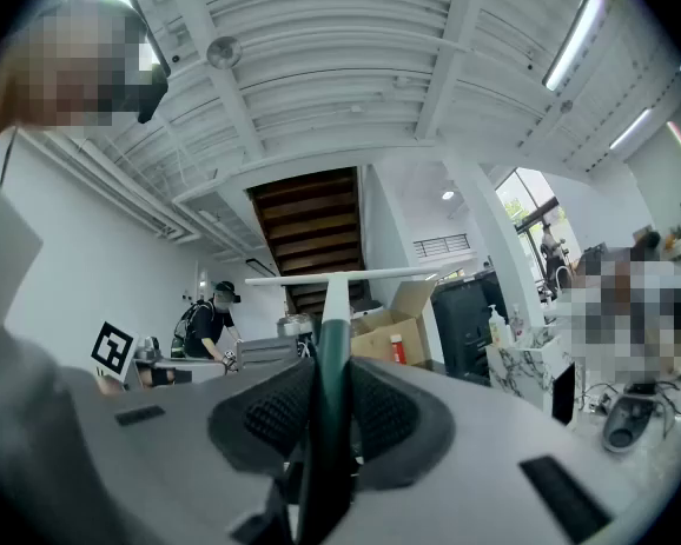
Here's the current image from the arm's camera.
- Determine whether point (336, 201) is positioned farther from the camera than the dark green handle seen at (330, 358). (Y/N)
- Y
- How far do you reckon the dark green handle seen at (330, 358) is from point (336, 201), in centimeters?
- 216.4 cm
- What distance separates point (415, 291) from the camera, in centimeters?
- 123.1 cm
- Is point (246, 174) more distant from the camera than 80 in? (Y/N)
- N
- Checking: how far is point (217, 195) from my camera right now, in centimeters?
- 181.4 cm
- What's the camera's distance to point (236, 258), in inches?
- 118.2 in
